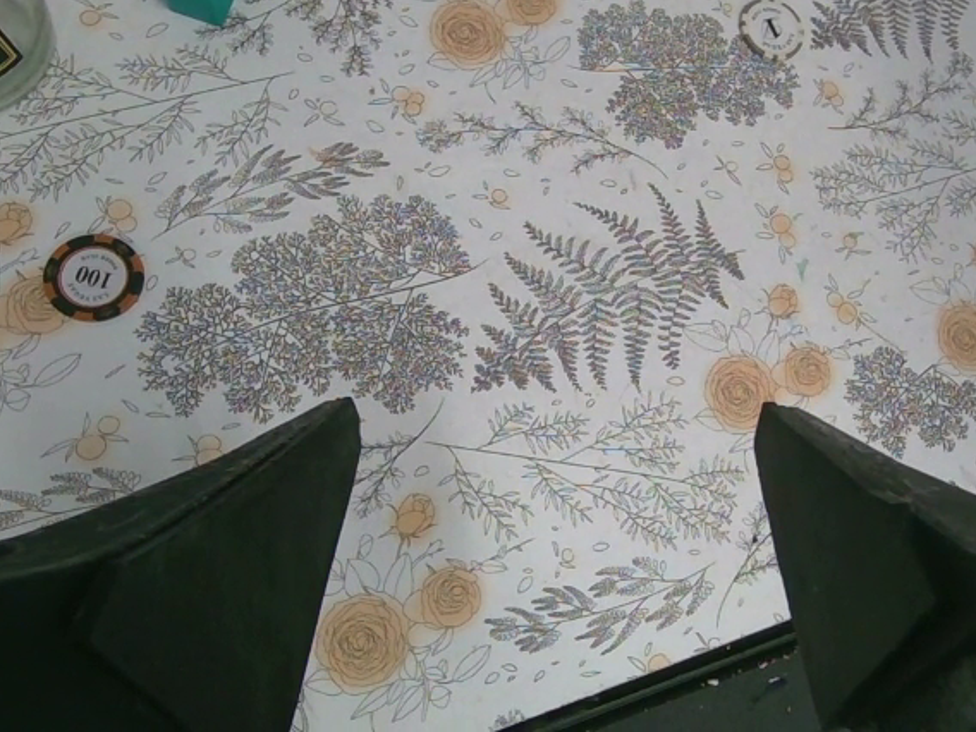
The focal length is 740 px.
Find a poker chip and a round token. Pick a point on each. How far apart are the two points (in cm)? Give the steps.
Poker chip: pixel (95, 267), depth ≈ 32.3 cm
Round token: pixel (774, 31), depth ≈ 42.9 cm
Offset across the image ≈ 36.0 cm
Depth offset = 42.9 − 32.3 = 10.6 cm
Distance = √(offset across the image² + depth offset²) = √(36.0² + 10.6²) = 37.5 cm
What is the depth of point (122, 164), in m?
0.34
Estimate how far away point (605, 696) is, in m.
0.34
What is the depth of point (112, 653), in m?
0.07
